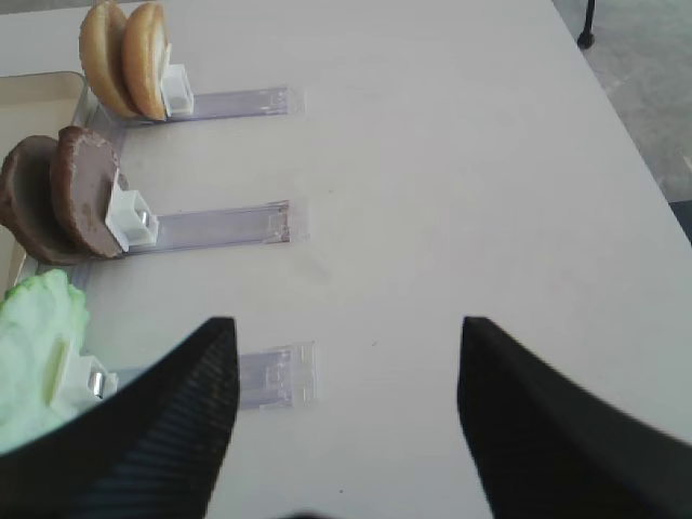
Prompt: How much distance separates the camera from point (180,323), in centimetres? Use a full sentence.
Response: The camera is separated from point (180,323) by 36.3 centimeters.

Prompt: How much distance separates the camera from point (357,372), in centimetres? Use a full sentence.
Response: The camera is separated from point (357,372) by 33.6 centimeters.

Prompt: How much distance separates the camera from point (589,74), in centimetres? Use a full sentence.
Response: The camera is separated from point (589,74) by 50.2 centimeters.

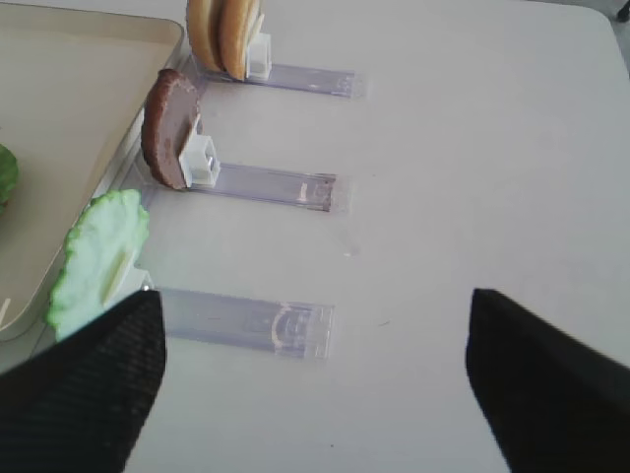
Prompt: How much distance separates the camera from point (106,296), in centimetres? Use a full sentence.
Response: The camera is separated from point (106,296) by 29.0 centimeters.

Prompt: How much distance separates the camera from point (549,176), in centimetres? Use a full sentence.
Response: The camera is separated from point (549,176) by 42.9 centimeters.

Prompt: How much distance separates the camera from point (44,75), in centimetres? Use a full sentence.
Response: The camera is separated from point (44,75) by 49.1 centimeters.

